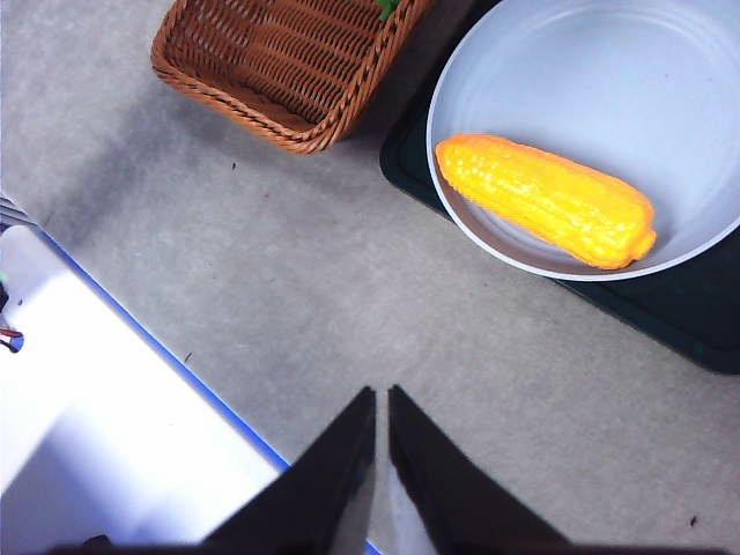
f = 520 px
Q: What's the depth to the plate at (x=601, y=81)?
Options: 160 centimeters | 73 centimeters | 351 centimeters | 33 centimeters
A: 33 centimeters
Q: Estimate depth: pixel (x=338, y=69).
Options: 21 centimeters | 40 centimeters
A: 40 centimeters
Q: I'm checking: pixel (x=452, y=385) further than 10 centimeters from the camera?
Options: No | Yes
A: Yes
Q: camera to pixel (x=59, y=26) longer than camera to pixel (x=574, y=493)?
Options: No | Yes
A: Yes
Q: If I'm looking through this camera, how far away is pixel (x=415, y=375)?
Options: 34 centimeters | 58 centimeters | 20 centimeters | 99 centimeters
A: 34 centimeters
